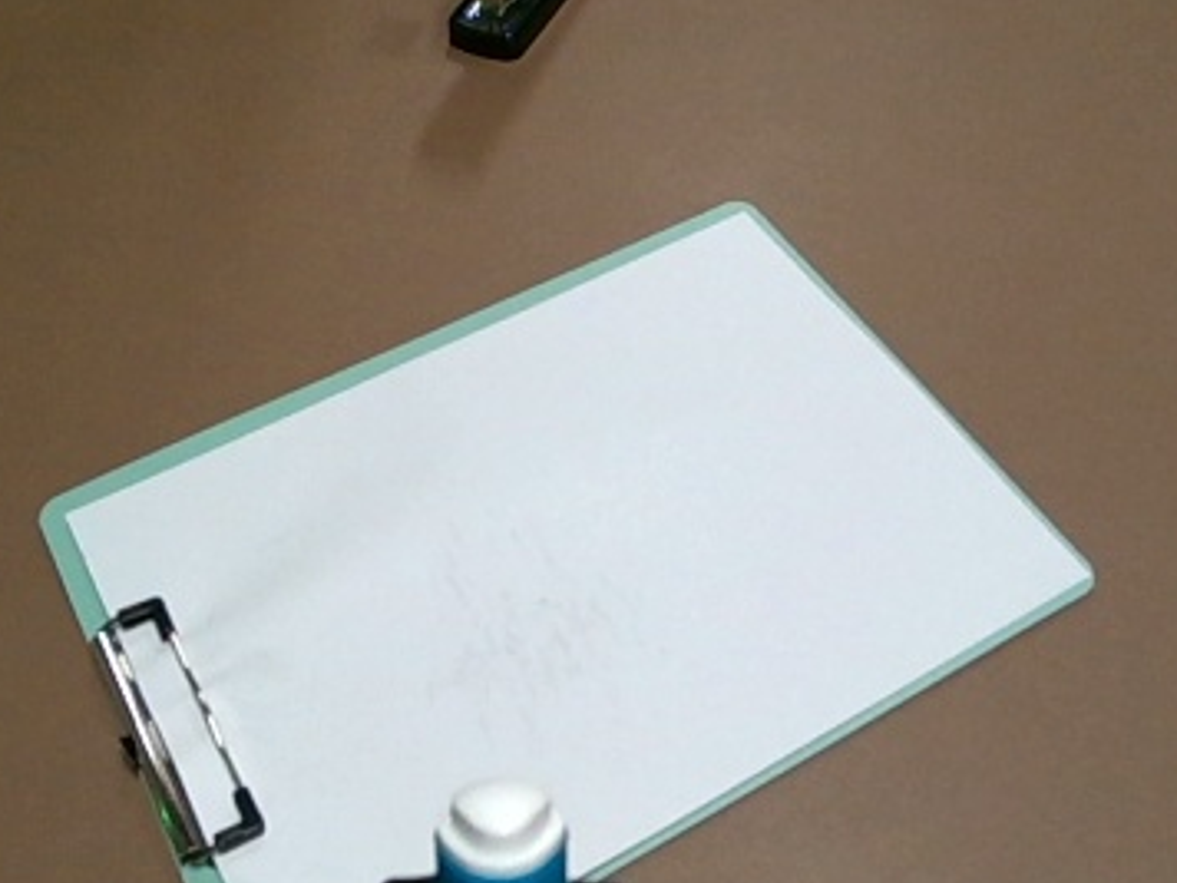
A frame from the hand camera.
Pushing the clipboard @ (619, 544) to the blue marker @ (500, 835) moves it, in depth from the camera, closer
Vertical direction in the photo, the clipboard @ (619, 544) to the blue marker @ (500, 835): down.
